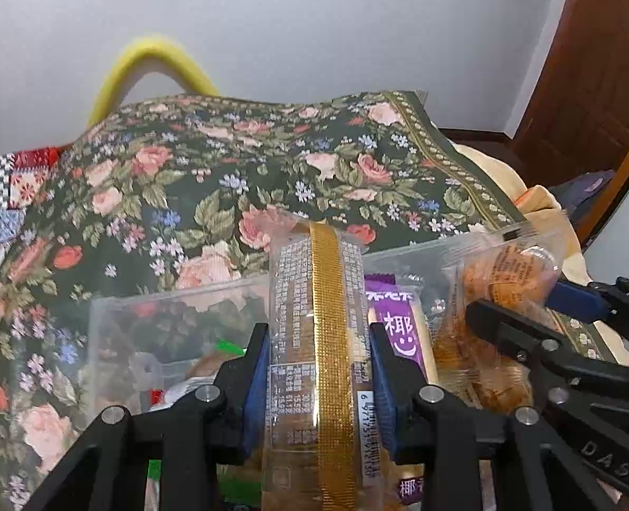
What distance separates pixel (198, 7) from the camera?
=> ~82.5 centimeters
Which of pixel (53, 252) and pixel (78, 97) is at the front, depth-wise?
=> pixel (53, 252)
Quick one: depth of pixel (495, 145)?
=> ~181.9 centimeters
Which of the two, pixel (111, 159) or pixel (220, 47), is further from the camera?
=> pixel (220, 47)
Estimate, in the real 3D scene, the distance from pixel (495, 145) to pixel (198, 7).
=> ~189.3 centimeters
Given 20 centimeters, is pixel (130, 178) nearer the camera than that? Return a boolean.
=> false
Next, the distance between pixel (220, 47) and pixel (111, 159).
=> ~94.4 centimeters
